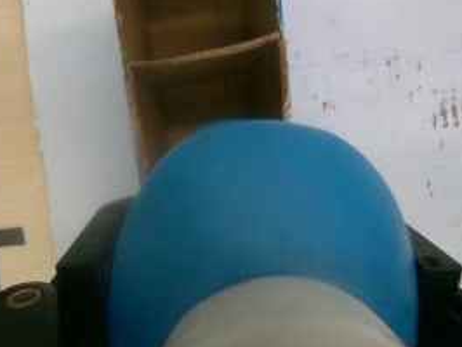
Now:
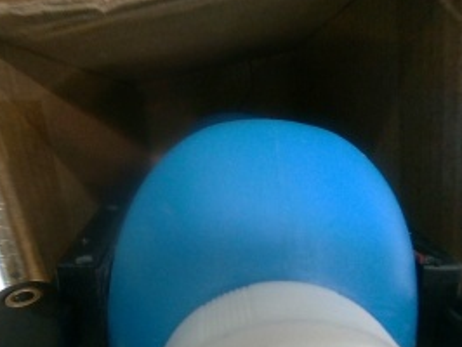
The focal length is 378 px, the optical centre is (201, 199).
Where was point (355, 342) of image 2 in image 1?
on the gripper
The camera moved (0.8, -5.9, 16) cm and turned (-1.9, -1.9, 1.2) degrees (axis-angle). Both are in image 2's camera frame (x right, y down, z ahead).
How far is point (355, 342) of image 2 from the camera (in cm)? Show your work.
In image 1: it moves with the camera, so can't triangulate
Depth ≈ 4.9 cm
